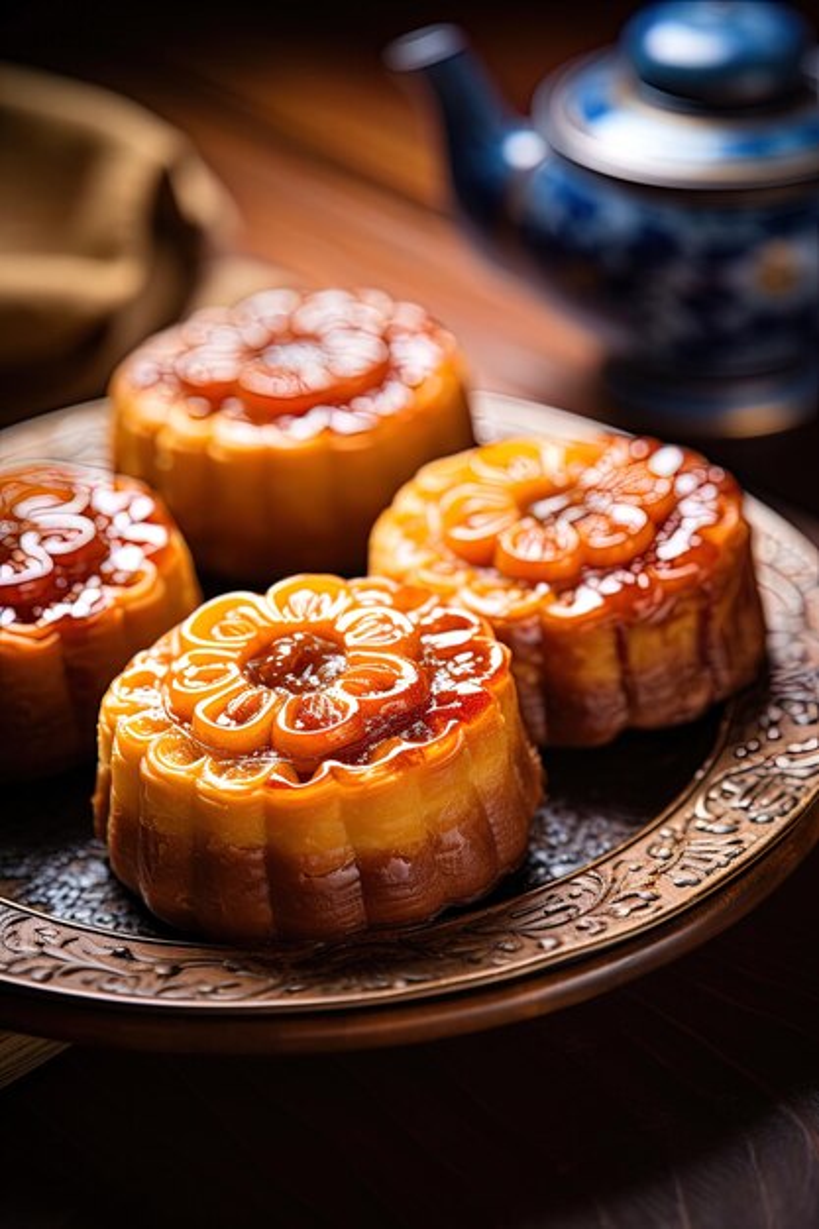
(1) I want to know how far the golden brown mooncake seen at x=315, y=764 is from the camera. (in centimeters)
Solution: 43.3
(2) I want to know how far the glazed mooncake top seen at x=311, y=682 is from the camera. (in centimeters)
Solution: 44.8
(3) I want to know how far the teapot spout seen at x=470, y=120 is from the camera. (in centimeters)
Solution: 60.6
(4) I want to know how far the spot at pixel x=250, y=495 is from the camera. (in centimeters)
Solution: 52.4
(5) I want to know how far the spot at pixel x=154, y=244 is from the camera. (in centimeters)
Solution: 64.8
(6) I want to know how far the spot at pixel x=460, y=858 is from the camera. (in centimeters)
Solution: 44.0
